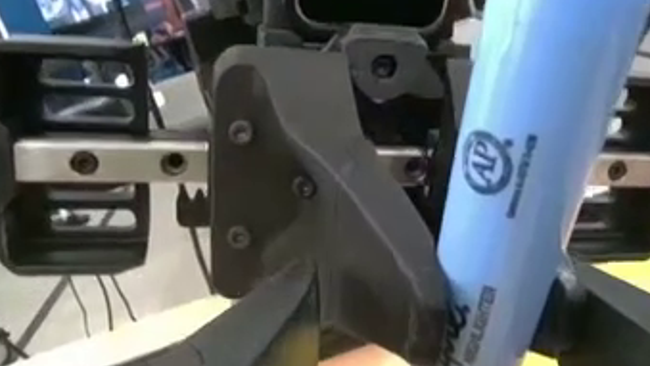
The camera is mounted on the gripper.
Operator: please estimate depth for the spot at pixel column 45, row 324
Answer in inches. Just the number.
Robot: 112.0
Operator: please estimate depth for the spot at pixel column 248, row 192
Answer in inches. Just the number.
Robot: 5.7
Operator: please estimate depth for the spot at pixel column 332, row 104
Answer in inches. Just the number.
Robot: 5.3
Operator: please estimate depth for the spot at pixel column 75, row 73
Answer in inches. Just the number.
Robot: 6.1
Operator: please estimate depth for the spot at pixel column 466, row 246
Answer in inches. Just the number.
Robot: 3.3
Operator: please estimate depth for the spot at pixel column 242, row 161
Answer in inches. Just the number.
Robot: 5.6
